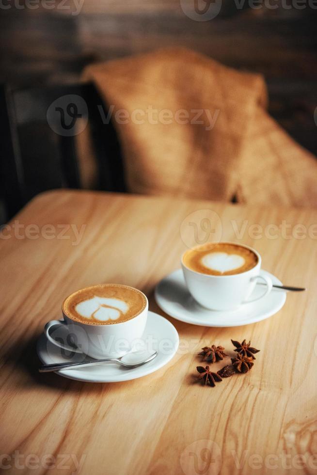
Prompt: To grasp the cappuccino cup at (x=101, y=321), what opening width is needed?
A) 7.8 centimeters
B) 5.4 centimeters
Response: A)

Prompt: The second saucer at (x=206, y=317) length?
A) 21.2 centimeters
B) 14.9 centimeters
Response: B)

Prompt: What's the overall length of the white coffee cup at (x=99, y=335)?
A) 20.4 centimeters
B) 41.6 centimeters
C) 4.9 centimeters
D) 10.0 centimeters
Response: D)

Prompt: Determine the length of the white saucer at (x=113, y=371).
A) 1.4 centimeters
B) 14.2 centimeters
C) 6.6 centimeters
D) 3.1 centimeters
Response: B)

